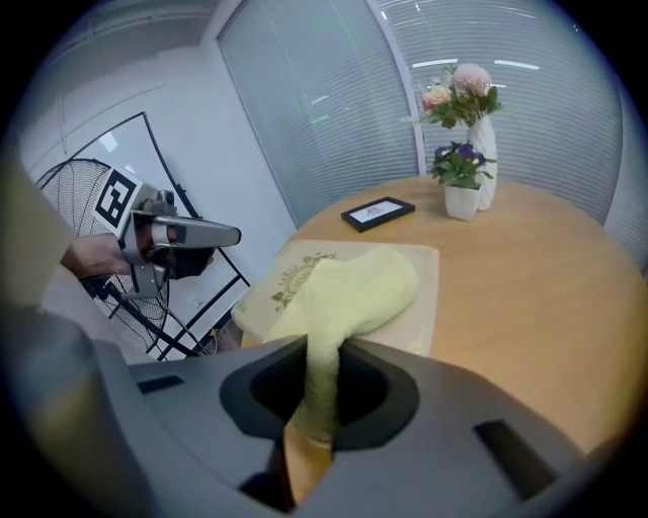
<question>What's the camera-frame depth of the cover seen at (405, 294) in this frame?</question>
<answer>about 11.4 cm</answer>
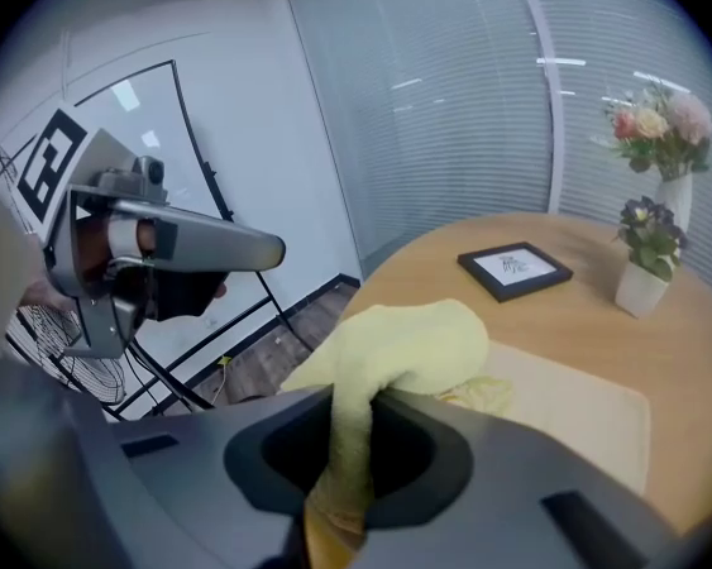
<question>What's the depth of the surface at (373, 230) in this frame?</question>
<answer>about 113.2 cm</answer>
